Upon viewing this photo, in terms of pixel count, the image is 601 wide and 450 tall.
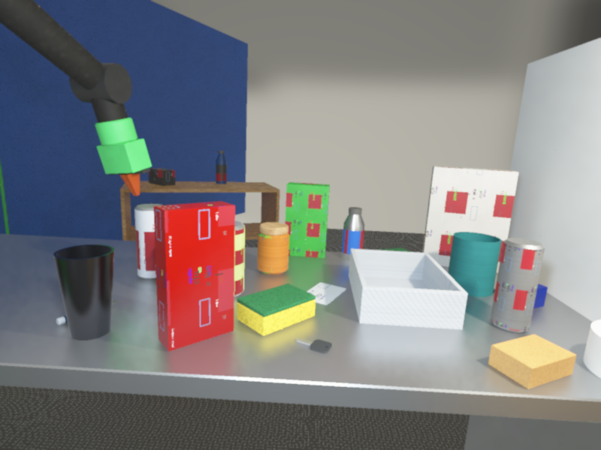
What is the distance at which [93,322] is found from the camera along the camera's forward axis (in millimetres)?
485

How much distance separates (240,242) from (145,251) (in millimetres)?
191

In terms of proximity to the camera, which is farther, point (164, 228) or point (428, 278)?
point (428, 278)

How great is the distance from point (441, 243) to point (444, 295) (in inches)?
12.67

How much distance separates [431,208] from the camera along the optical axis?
2.773ft

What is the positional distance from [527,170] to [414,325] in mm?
489

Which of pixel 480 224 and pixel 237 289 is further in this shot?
pixel 480 224

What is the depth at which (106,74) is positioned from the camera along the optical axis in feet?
2.29

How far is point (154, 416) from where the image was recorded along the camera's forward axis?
1.60 m

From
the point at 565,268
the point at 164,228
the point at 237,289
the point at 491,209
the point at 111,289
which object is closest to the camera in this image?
the point at 164,228

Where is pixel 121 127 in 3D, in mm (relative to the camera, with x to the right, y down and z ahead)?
(-351, -192, 747)

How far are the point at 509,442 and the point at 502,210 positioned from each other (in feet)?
1.68

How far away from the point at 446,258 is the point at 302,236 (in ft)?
1.08

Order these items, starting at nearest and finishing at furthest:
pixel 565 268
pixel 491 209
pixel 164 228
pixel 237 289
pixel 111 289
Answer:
pixel 164 228
pixel 111 289
pixel 237 289
pixel 565 268
pixel 491 209

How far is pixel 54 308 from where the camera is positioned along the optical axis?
57.1cm

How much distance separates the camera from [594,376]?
46.2 centimetres

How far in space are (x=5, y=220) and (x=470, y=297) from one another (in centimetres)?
195.5

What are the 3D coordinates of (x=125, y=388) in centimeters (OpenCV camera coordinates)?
(-19.9, 18.7, 43.4)

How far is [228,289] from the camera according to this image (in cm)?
51.0

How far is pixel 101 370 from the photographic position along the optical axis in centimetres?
43.1

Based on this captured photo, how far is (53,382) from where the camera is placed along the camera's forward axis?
17.14 inches

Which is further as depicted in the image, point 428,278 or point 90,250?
point 428,278

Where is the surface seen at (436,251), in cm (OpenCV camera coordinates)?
(30.6, 6.0, 86.1)
